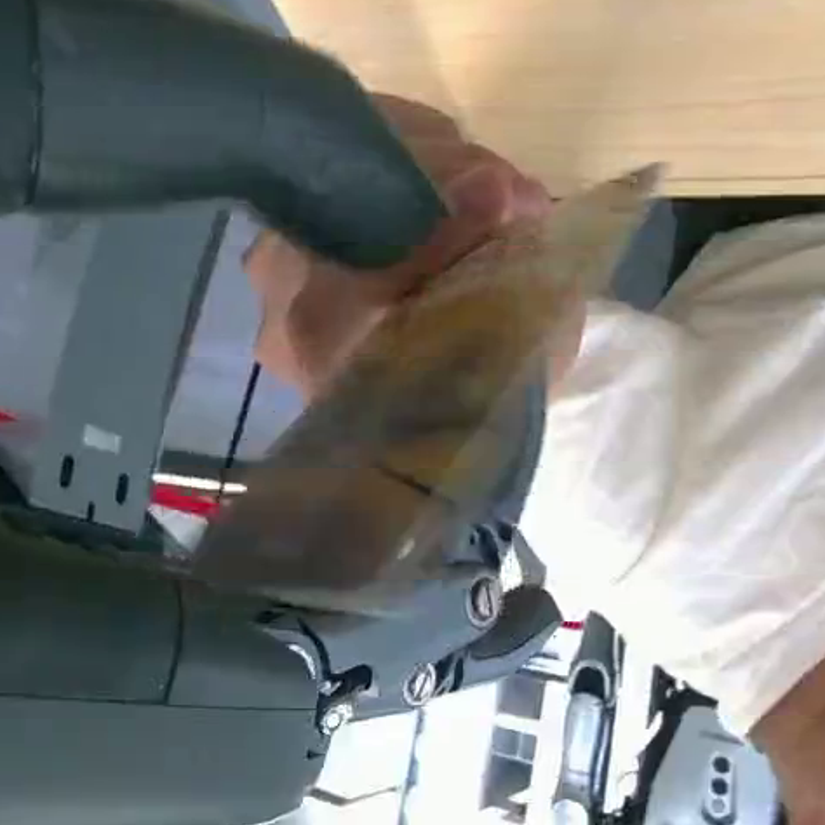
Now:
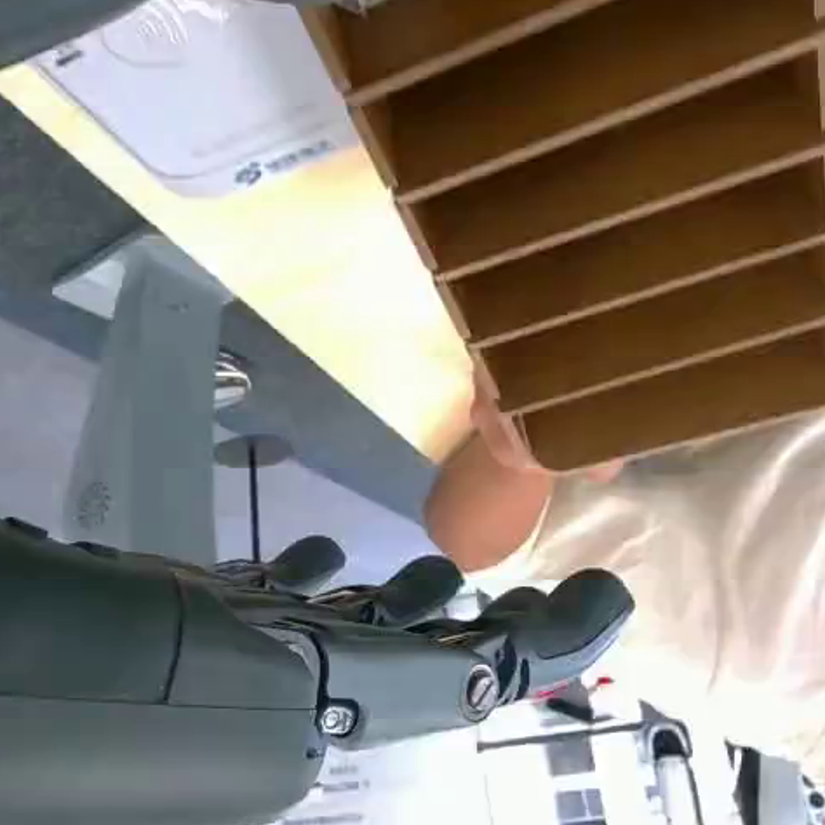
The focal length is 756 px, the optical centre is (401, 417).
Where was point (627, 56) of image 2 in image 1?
out of view
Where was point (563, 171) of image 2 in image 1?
out of view
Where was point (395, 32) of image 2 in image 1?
out of view
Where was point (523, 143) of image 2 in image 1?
out of view
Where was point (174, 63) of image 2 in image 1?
out of view
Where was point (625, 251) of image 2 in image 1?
out of view
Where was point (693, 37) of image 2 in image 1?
out of view
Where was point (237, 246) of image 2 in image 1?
out of view
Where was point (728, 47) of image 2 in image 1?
out of view
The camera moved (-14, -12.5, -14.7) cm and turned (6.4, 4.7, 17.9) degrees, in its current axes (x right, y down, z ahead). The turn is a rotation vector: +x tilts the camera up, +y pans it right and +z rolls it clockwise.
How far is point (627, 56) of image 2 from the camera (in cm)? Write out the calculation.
In image 1: out of view, so can't triangulate
Depth by eye ≈ 17.3 cm
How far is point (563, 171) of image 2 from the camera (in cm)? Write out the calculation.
In image 1: out of view, so can't triangulate
Depth by eye ≈ 19.9 cm
